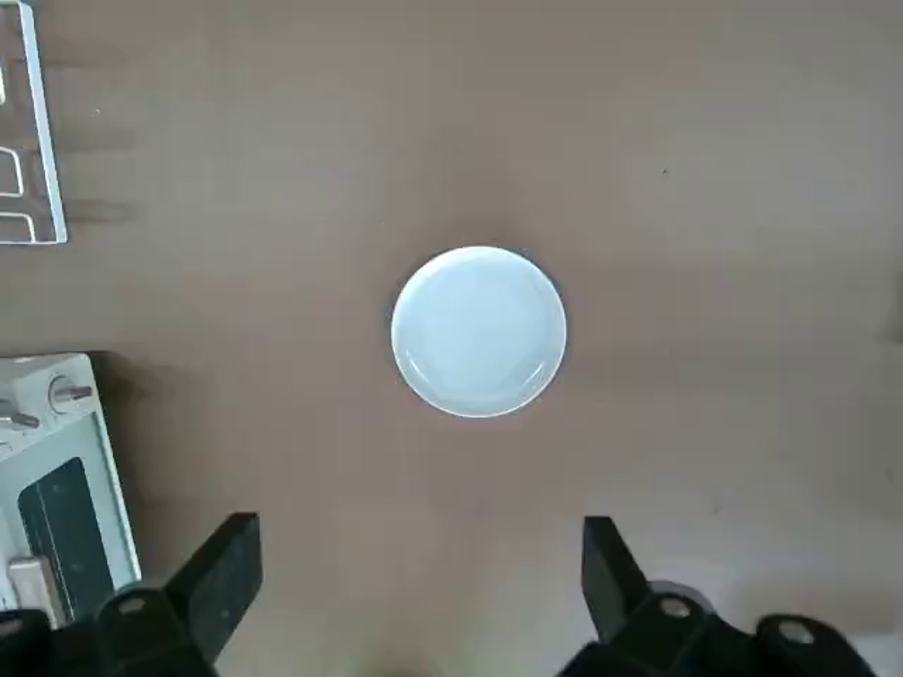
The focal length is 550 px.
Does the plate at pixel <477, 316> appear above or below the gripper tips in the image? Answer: In the image, the plate at pixel <477, 316> is above the gripper tips.
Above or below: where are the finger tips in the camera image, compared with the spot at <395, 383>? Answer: The finger tips appear below the spot at <395, 383> in the camera image.
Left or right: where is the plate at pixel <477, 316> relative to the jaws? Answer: Right, that's it.
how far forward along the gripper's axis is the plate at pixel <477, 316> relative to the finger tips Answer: 44.5 cm ahead.
